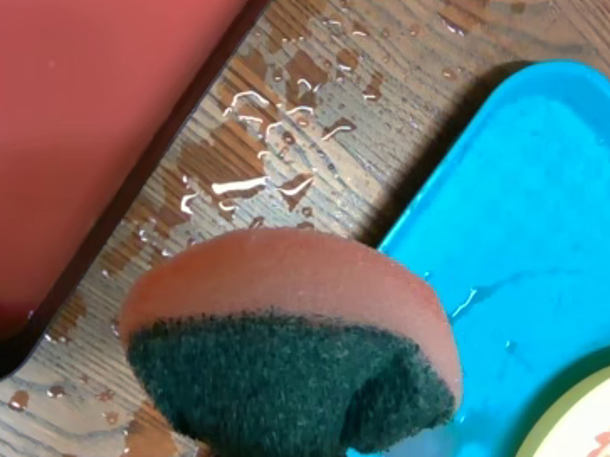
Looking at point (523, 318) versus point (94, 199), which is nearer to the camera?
point (94, 199)

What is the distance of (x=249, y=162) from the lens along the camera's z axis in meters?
0.25

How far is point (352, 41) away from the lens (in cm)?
25.2

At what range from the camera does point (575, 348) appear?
307 mm

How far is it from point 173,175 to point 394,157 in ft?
0.34

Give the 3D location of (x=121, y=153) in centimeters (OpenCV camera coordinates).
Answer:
(-7.7, -3.1, 22.6)

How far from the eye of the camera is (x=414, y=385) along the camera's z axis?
7.5 cm

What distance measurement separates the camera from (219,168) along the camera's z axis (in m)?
0.24

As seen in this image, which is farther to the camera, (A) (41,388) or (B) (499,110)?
(B) (499,110)

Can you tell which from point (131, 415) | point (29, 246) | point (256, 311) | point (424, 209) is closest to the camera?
point (256, 311)

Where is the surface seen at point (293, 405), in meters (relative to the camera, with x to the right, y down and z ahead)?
(-0.002, 0.022, 0.067)

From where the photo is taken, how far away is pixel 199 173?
0.24 meters

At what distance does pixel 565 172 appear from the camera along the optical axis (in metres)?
0.29

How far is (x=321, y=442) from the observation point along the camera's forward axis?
6.8 cm

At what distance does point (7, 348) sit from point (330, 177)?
0.16m

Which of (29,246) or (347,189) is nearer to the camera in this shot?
(29,246)

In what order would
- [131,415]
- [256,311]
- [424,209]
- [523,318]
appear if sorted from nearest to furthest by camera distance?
[256,311], [131,415], [424,209], [523,318]

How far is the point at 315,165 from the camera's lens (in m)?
0.26

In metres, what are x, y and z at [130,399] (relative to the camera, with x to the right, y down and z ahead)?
(-0.082, 0.080, 0.247)

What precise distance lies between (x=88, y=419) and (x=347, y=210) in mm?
155

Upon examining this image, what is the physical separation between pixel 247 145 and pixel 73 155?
0.244 feet

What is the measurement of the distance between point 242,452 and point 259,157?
0.19 metres
